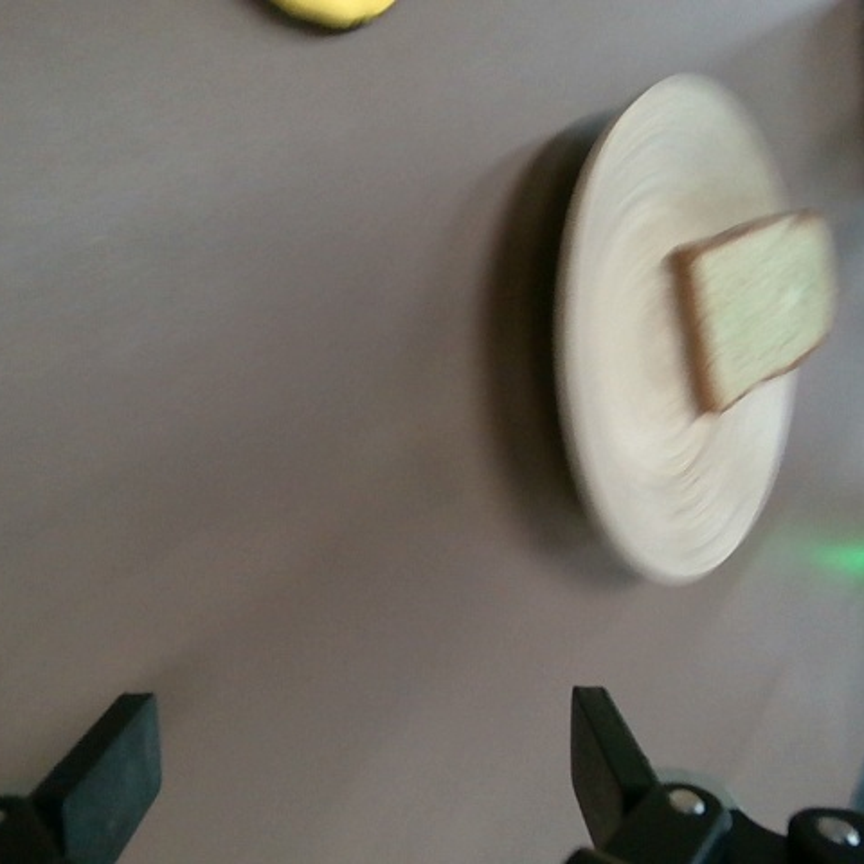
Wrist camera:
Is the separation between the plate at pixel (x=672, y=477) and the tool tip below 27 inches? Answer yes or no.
Yes
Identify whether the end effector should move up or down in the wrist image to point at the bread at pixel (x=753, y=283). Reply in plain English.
In the camera picture, the jaws need to travel toward the bread at pixel (x=753, y=283) by going up.
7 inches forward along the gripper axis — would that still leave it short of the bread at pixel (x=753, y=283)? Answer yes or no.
Yes
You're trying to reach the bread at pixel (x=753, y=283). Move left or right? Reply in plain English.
From the hand's current position, the bread at pixel (x=753, y=283) is to the right.
